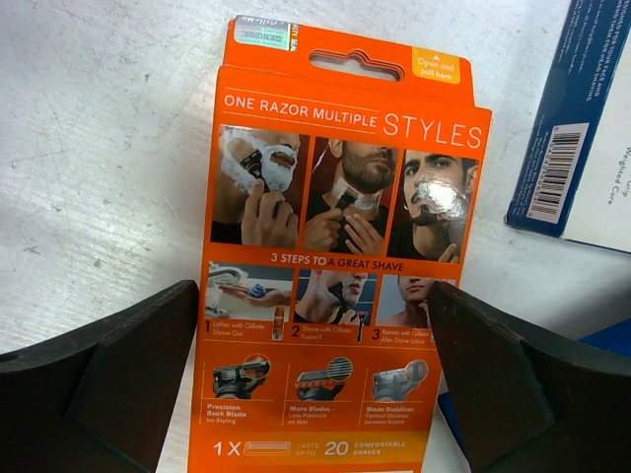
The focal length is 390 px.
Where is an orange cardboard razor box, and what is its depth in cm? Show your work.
Pixel: (345, 179)
Edge pixels: (204, 243), (461, 266)
Apparent span = sqrt((461 - 204)^2 + (266 - 243)^2) = 258 px
Actual span: about 9.1 cm
Distance from the camera = focal length * actual span / apparent span = 390 * 9.1 / 258 = 13.8 cm
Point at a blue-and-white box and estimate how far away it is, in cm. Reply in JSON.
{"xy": [573, 192], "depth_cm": 14.4}
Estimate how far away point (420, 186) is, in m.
0.13
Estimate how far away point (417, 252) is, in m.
0.14
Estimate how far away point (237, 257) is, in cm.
12.8
